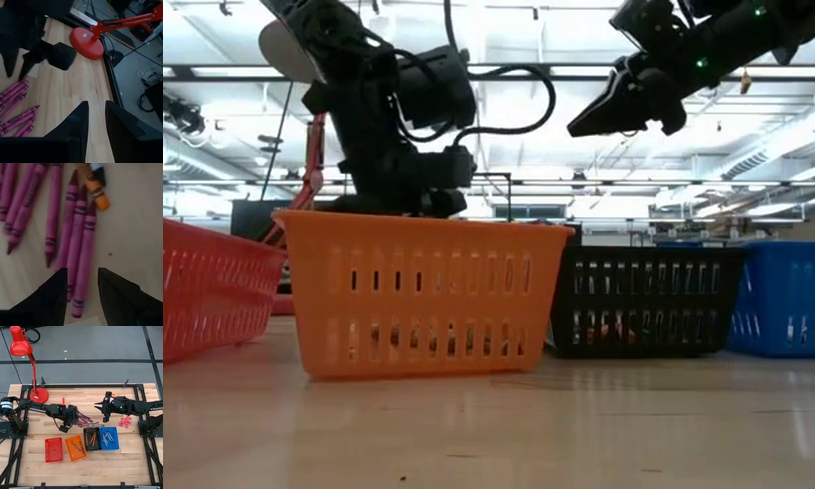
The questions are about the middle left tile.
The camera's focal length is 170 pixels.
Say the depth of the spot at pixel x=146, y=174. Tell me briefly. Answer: 12.2 cm from the camera.
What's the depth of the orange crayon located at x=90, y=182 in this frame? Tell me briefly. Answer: Roughly 12.3 cm from the viewpoint.
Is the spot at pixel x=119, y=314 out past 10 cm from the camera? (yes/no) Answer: No
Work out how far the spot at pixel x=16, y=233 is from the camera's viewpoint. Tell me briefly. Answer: Depth: 13.7 cm.
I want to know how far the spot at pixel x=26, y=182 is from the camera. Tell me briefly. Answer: 13.3 cm.
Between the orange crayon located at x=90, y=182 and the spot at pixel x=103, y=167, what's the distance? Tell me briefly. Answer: ~1.4 cm
